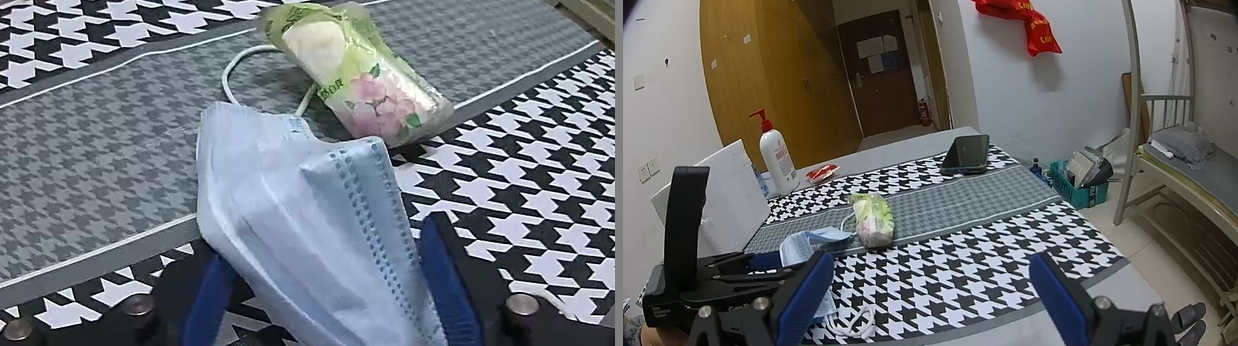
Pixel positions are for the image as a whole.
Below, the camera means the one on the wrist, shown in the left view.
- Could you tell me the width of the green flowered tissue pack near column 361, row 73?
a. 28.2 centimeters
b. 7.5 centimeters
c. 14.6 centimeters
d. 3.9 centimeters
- d
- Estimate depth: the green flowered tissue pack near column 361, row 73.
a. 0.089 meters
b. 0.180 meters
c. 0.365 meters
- b
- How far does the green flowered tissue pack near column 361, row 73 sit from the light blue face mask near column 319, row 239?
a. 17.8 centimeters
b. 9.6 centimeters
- b
